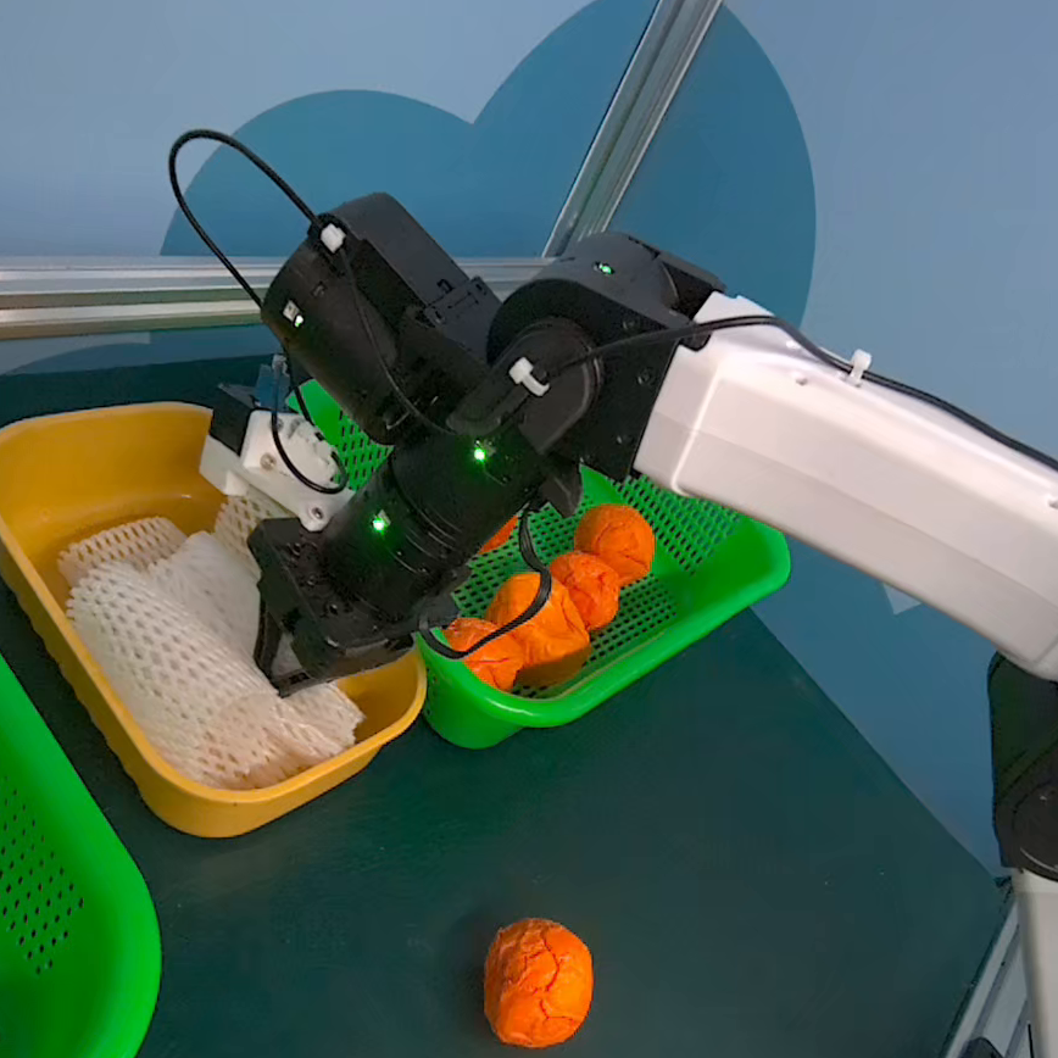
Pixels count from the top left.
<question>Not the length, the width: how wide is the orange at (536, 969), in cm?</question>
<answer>approximately 5.6 centimetres</answer>
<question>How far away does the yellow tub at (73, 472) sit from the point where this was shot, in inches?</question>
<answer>approximately 18.2 inches</answer>
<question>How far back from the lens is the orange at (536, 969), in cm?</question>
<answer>approximately 42.1 centimetres</answer>
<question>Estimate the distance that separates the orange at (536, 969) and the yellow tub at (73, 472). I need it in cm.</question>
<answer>approximately 36.2 centimetres</answer>
